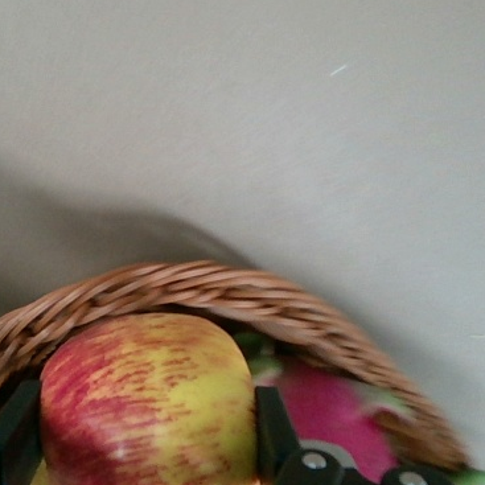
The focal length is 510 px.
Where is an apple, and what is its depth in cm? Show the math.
Pixel: (147, 397)
Edges: (41, 429), (254, 429)
Size in pixels = 254 - 41 = 213 px
Real size ≈ 5.8 cm
Depth = focal length · real size / size in pixels = 510 · 5.8 / 213 = 13.9 cm
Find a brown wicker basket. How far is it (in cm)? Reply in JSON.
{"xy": [9, 350], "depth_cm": 19.8}
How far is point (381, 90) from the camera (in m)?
0.27
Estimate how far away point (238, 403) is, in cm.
14.0
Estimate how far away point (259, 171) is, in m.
0.27
